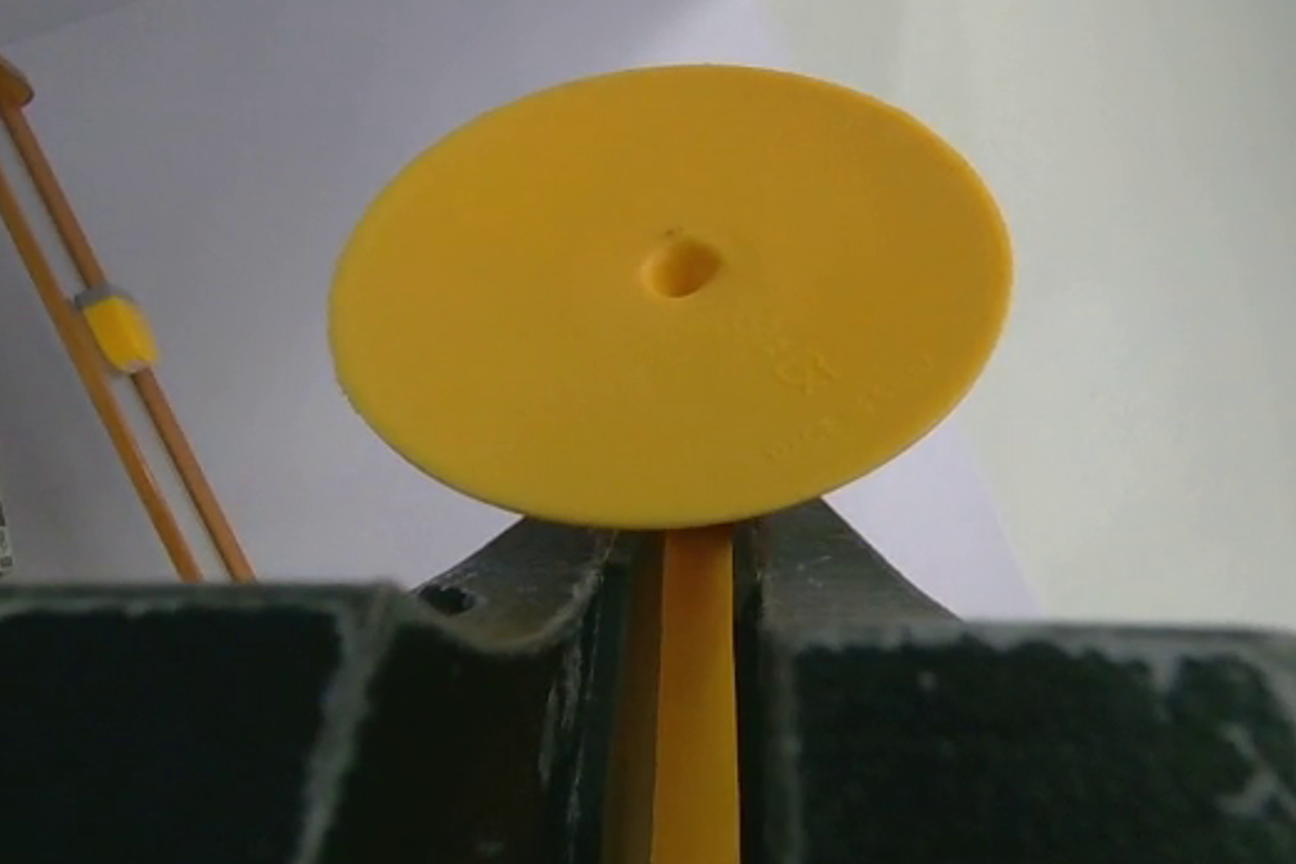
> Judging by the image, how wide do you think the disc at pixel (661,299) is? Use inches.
Close to 2.8 inches.
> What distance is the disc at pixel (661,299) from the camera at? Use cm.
Maybe 10.4 centimetres.
